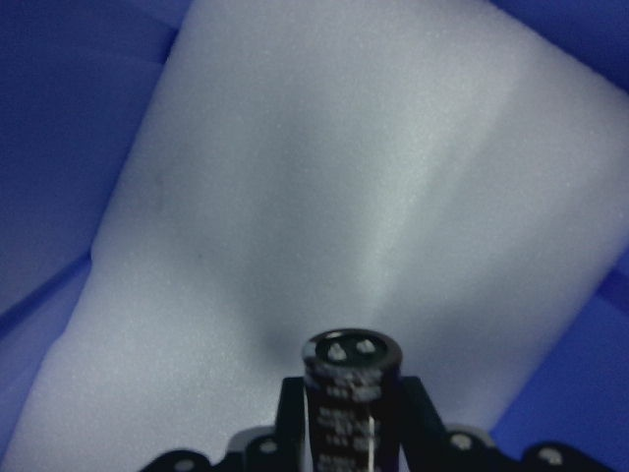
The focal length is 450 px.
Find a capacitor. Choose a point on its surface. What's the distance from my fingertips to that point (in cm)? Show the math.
Where the fingertips would meet: pixel (351, 403), depth ≈ 16.0 cm
Capacitor: pixel (352, 364), depth ≈ 13.5 cm
Forward = object depth − fingertip depth = 13.5 − 16.0 = -2.5 cm
Right of the fingertips ≈ -0.1 cm
Down from the fingertips ≈ -2.1 cm
Total distance = √(forward² + right² + down²) = √((-2.5)² + (-0.1)² + (-2.1)²) = 3.3 cm
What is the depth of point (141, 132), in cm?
17.6
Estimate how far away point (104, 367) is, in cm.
20.8
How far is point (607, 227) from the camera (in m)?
0.197
